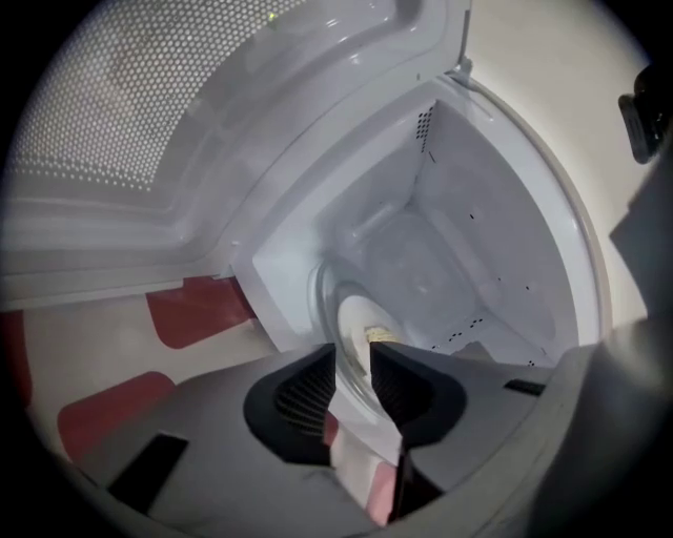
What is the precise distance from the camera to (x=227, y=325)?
0.105 m

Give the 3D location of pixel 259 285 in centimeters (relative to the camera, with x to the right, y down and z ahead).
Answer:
(-6.4, 1.5, 11.0)

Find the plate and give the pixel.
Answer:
(358, 315)

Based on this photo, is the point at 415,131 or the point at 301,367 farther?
the point at 415,131

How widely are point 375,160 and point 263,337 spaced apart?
170mm

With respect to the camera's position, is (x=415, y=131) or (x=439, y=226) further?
(x=439, y=226)

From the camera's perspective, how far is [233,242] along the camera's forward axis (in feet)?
0.310

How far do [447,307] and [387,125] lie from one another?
0.334m

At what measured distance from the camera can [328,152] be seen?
0.081 metres

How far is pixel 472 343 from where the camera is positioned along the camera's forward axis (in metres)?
0.226

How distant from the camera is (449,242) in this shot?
265 millimetres

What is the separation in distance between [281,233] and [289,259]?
0.128ft

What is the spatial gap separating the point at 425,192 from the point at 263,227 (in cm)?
22.8

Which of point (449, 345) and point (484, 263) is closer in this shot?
point (484, 263)

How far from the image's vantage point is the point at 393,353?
8.0 centimetres

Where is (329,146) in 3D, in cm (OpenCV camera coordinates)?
(-0.9, -6.7, 7.7)

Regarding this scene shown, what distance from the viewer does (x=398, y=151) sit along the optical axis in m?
0.109

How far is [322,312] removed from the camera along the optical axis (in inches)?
5.19
